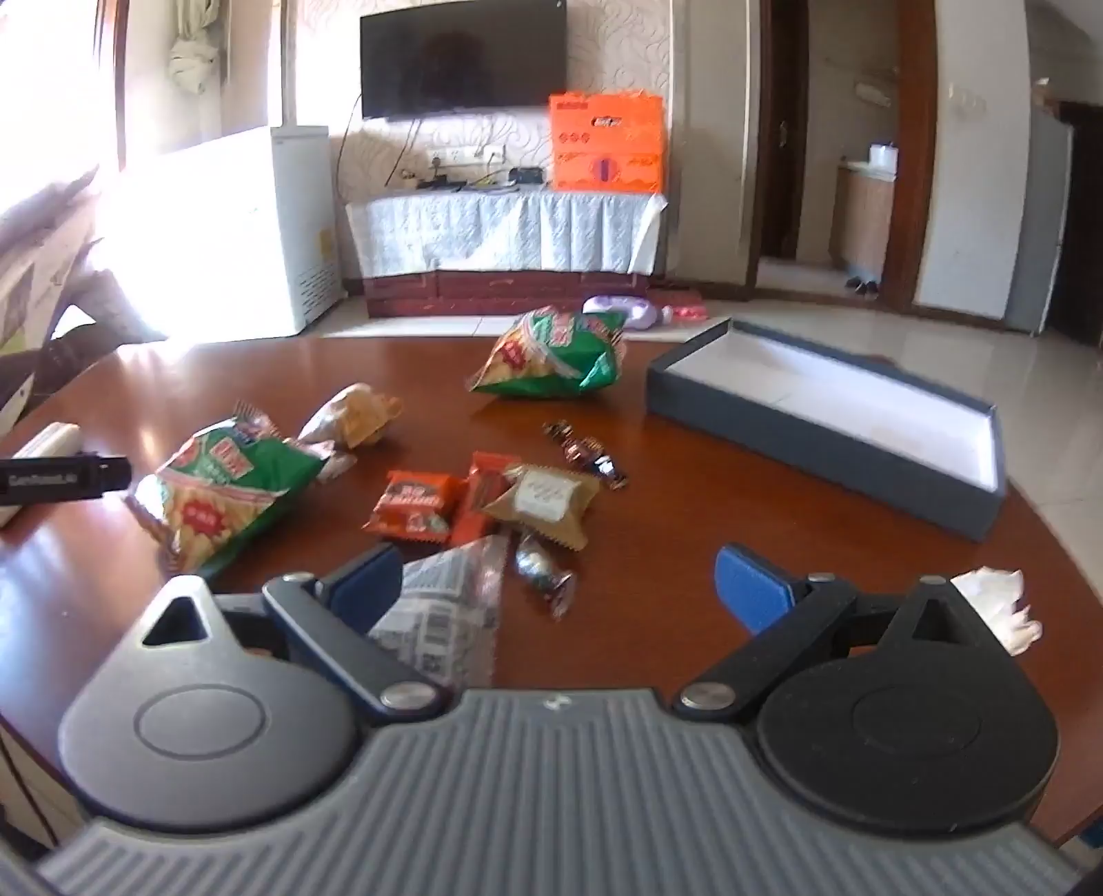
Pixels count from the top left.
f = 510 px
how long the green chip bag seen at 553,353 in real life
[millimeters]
112 mm
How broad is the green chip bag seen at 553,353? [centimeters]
8 cm
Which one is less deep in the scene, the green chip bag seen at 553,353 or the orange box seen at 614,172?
the green chip bag
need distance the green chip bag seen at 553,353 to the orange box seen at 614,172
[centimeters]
158 cm
